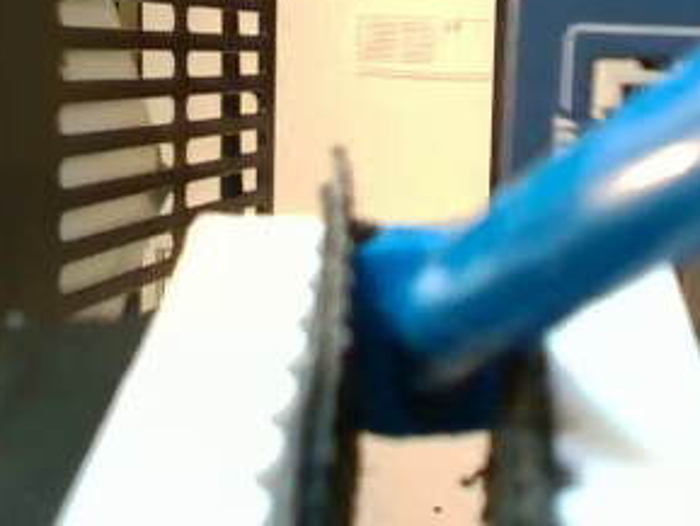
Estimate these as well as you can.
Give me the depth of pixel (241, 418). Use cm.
About 8.5 centimetres.
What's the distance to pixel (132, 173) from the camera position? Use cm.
About 45.3 centimetres.
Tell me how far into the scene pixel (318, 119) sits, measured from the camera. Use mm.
About 591 millimetres.
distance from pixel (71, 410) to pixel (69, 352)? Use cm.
About 0.7 centimetres.
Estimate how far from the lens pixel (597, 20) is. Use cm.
About 15.3 centimetres.
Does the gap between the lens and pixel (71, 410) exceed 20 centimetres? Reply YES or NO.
NO.
